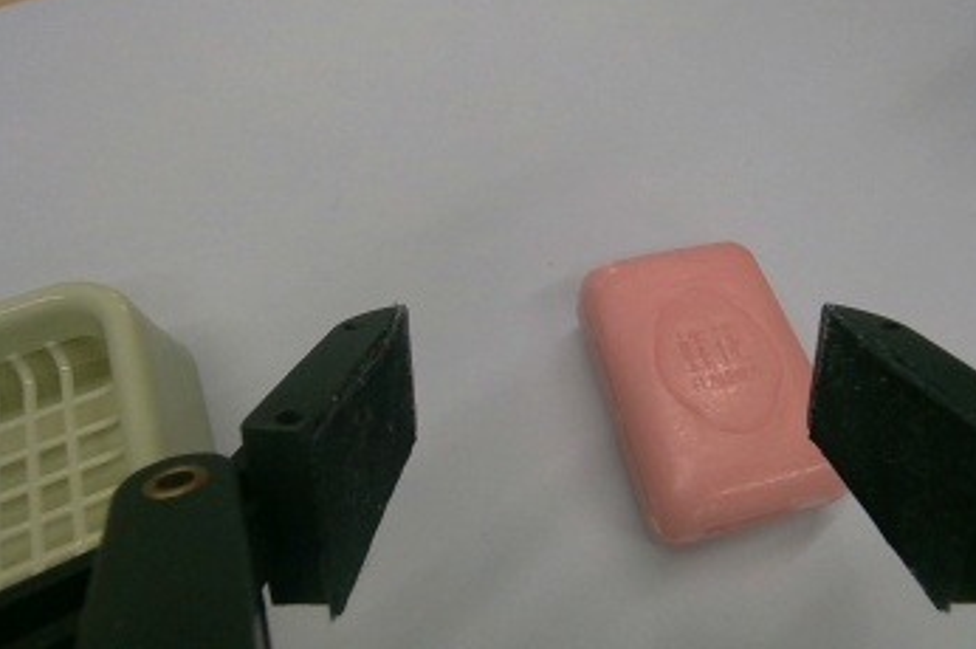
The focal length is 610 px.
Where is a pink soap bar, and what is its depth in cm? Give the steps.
Location: (698, 351)
Edge pixels: (666, 252), (752, 521)
Size in pixels = sqrt((752 - 666)^2 + (521 - 252)^2) = 282 px
Actual size: about 7.5 cm
Depth = focal length * actual size / size in pixels = 610 * 7.5 / 282 = 16.2 cm
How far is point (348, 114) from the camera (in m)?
0.246
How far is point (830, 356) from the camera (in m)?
0.094
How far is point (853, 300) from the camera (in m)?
0.204
